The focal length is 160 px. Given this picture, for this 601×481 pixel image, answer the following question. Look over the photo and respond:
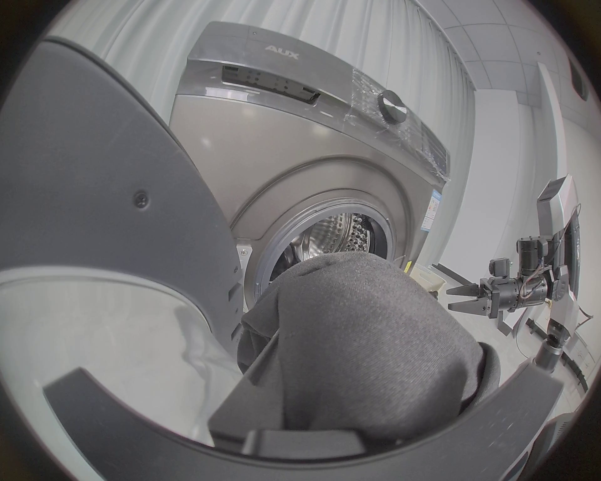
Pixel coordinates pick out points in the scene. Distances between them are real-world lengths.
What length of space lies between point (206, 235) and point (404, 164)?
0.338 metres

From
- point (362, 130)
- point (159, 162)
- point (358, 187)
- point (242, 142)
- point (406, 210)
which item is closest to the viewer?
point (159, 162)

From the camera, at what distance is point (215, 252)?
12.9cm

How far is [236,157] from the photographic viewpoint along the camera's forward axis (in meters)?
0.172

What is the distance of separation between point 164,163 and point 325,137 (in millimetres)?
194

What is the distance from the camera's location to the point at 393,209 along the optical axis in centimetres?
31.1

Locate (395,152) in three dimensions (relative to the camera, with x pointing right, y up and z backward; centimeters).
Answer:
(17.0, 15.5, -24.2)

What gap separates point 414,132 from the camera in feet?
0.782

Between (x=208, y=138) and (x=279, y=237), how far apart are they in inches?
6.28

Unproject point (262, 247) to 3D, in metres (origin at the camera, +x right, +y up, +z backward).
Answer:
(-0.056, -0.011, -0.238)

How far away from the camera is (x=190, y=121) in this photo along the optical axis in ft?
0.442

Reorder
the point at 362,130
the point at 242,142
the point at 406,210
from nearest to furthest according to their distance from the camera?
the point at 242,142 < the point at 362,130 < the point at 406,210

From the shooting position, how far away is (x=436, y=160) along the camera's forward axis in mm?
286

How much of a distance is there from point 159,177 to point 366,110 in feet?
0.859

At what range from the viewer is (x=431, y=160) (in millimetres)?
275

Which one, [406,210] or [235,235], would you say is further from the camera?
[406,210]

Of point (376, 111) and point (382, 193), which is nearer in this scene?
point (376, 111)

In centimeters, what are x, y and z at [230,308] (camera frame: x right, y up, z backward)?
(-8.4, -8.2, -17.7)

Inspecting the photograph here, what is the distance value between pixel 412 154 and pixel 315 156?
212mm

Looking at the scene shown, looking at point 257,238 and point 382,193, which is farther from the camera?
point 382,193

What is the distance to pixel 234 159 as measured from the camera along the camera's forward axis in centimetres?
17.1

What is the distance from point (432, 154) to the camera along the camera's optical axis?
27.4 centimetres

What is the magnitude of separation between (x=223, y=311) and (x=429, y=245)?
2143mm
